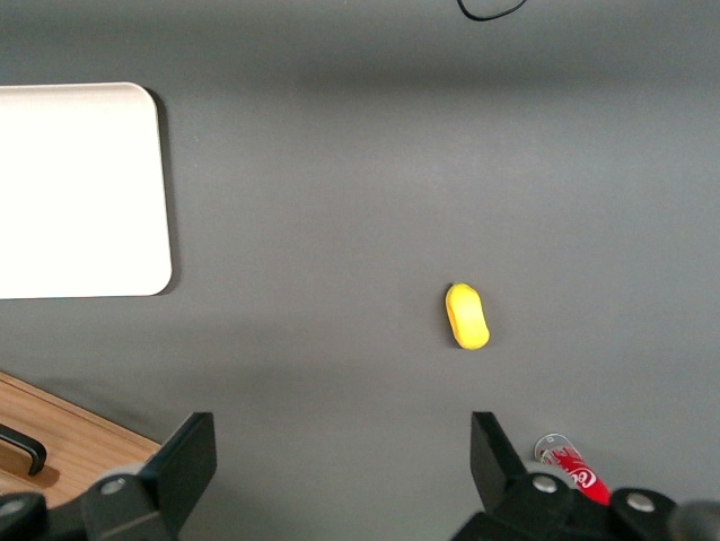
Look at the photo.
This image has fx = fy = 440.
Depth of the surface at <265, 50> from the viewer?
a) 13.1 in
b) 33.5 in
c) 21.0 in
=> c
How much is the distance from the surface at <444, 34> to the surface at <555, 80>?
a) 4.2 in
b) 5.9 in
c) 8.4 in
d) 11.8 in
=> b
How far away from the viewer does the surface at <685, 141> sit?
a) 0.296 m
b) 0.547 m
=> b
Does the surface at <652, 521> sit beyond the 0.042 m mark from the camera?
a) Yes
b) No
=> a
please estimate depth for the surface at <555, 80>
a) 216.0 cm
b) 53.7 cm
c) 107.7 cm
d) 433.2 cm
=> b
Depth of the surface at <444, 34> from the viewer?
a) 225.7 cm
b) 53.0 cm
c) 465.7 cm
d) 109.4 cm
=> b
